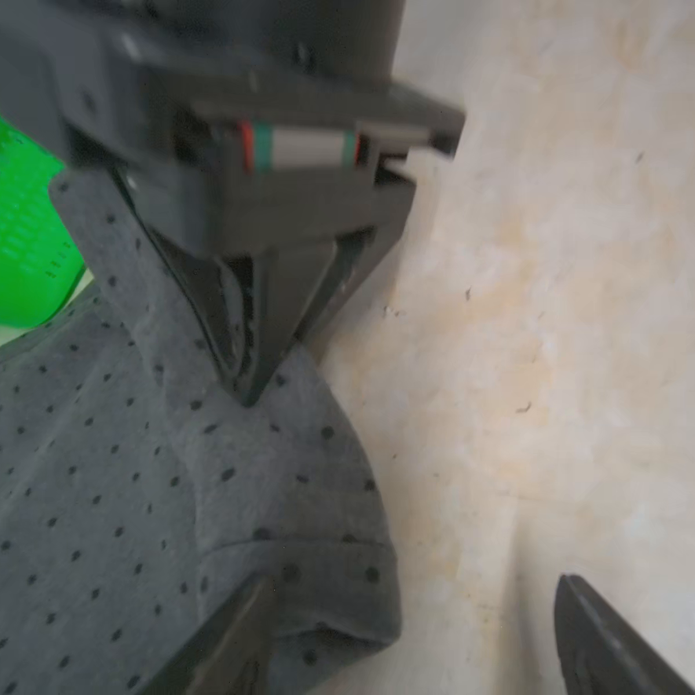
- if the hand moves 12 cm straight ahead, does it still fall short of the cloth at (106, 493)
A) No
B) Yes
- A) No
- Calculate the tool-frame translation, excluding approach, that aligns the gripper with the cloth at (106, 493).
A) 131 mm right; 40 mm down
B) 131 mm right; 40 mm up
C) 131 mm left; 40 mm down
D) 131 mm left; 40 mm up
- C) 131 mm left; 40 mm down
